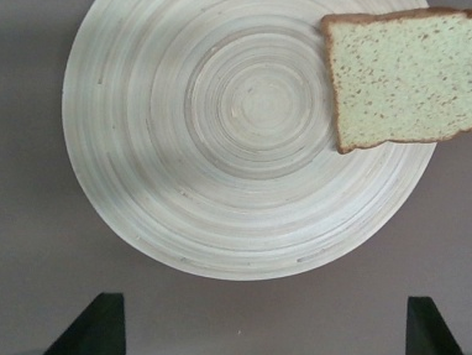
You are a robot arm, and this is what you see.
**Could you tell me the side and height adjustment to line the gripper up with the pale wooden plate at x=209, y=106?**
Left by 6.1 cm and up by 5.6 cm.

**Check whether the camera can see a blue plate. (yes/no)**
No.

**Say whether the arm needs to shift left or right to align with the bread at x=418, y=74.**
Right.

